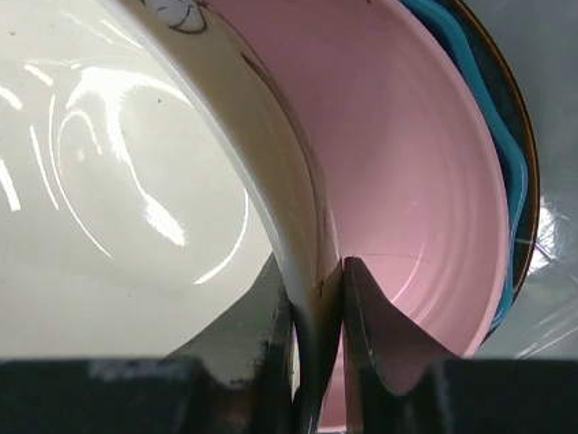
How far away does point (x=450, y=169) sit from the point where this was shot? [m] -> 0.172
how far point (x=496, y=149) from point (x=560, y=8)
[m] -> 0.060
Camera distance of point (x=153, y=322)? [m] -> 0.195
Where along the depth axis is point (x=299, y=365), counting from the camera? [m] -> 0.109
